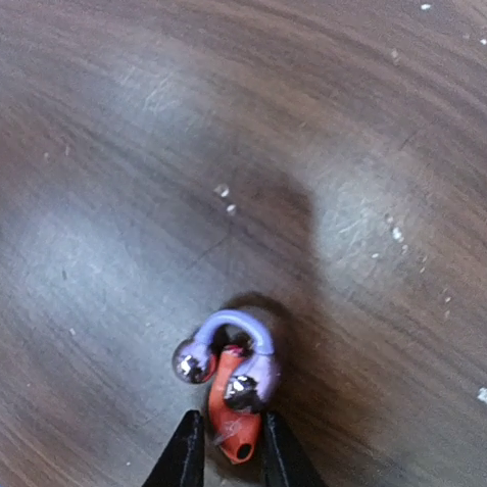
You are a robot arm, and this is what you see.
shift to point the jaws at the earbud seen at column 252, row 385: right: 0.2in, up: 0.8in
